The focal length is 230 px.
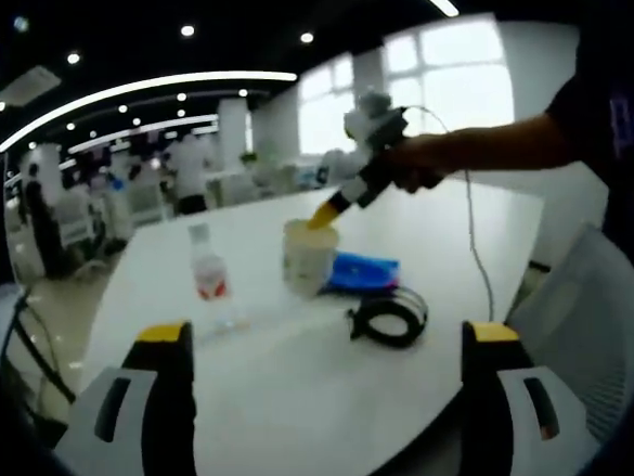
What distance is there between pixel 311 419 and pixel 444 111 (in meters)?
2.89

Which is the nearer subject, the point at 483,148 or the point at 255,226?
the point at 483,148

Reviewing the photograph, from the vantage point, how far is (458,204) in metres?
1.00

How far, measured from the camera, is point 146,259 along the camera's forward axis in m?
0.58

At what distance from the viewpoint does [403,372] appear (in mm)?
244

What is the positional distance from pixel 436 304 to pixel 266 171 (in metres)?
2.95

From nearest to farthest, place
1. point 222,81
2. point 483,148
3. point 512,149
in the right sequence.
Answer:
point 512,149
point 483,148
point 222,81

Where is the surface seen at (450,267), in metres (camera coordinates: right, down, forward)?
(0.310, 0.071, 0.472)

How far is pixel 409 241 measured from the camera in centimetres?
63.2

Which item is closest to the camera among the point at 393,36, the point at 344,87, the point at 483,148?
the point at 483,148

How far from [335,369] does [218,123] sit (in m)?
6.22

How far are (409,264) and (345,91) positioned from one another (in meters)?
3.72

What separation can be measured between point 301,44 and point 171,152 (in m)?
3.08

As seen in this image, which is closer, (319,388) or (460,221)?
(319,388)

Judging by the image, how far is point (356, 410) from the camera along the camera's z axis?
20.3 cm

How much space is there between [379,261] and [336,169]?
223.5cm

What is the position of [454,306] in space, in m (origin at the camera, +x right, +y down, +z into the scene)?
(0.243, 0.124, 0.346)

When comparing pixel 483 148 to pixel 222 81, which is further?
pixel 222 81

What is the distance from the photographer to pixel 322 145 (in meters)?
4.13

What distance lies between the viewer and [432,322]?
321mm

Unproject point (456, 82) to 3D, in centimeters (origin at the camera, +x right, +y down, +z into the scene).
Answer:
(155.6, -171.7, 178.1)

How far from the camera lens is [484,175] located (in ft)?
6.22

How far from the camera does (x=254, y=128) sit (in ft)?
20.61
